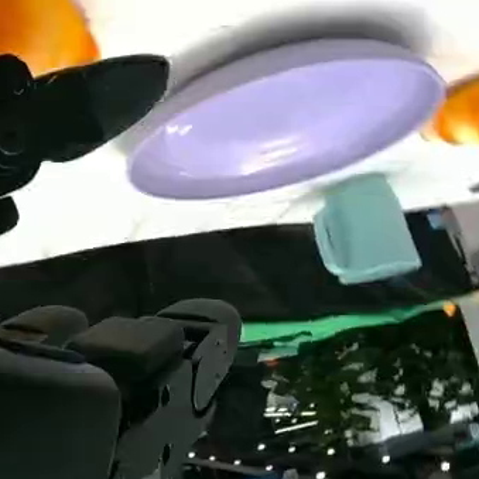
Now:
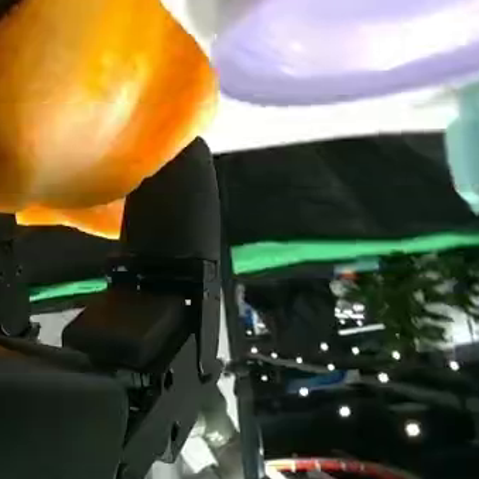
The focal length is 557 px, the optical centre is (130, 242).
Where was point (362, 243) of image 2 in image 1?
[274, 324]
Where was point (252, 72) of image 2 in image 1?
[160, 174]
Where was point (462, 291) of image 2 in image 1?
[384, 381]
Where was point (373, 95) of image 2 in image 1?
[250, 191]
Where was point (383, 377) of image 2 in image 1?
[320, 476]
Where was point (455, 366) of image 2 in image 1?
[387, 460]
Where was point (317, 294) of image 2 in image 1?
[248, 389]
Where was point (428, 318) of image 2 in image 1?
[355, 408]
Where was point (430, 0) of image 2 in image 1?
[277, 127]
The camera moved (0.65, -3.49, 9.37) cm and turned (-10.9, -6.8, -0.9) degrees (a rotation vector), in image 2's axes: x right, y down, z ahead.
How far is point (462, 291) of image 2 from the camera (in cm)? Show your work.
In image 1: (384, 381)
Lens distortion: small
Corrected for the turn = (384, 381) rotated by (10.9, 6.8, 0.9) degrees = (458, 282)
Parallax in y = 282 - 291 = -9 px, too small to triangulate
Depth ≈ 407.1 cm
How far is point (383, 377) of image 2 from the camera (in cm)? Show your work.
In image 1: (320, 476)
Lens distortion: small
Corrected for the turn = (320, 476) rotated by (10.9, 6.8, 0.9) degrees = (380, 370)
Parallax in y = 370 - 377 = -7 px, too small to triangulate
Depth ≈ 492.5 cm
